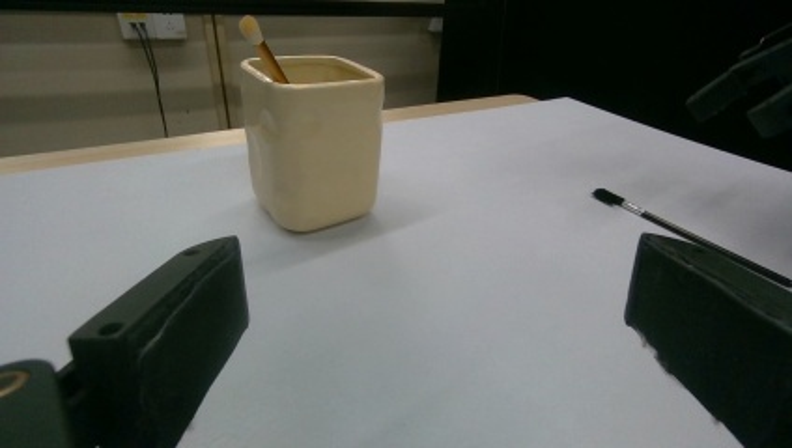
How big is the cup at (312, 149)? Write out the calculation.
Actual size ≈ 13.7 cm
Opposite edges: (312, 56), (312, 230)
Size in pixels = 230 - 56 = 174 px
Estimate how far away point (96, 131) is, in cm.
122.0
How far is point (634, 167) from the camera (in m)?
0.470
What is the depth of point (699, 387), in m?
0.072
